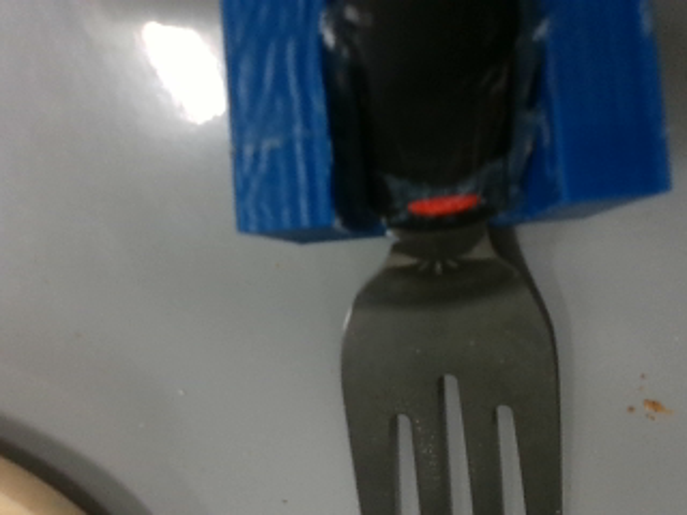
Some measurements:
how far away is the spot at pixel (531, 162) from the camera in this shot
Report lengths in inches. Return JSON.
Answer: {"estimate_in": 3}
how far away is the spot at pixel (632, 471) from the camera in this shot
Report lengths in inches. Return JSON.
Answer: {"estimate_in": 6}
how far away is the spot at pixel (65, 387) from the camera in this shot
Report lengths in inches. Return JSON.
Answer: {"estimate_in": 6}
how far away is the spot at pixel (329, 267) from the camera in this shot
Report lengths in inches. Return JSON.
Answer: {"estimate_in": 5}
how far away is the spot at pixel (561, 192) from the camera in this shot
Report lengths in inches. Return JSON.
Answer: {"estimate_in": 3}
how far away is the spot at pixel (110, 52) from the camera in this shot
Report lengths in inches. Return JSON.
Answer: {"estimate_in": 5}
